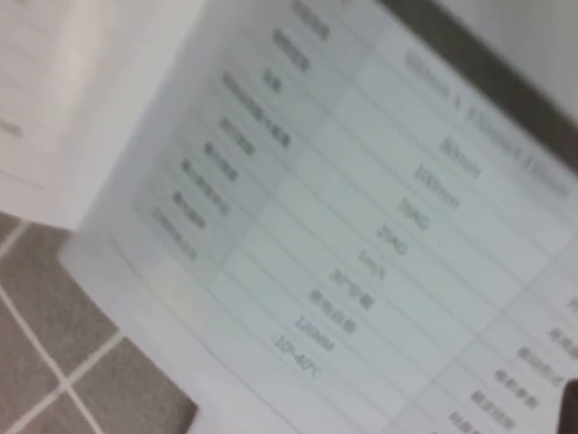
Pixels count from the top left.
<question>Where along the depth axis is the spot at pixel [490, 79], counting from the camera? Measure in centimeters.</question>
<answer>17.0 centimeters</answer>
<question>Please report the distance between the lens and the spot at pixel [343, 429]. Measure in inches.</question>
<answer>8.1 inches</answer>
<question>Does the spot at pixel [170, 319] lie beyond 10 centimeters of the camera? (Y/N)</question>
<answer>Y</answer>
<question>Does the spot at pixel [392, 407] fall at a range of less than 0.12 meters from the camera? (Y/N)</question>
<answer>N</answer>
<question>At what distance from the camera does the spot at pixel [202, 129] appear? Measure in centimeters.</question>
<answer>20.9 centimeters</answer>
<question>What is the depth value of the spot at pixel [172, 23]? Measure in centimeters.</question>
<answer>20.5 centimeters</answer>
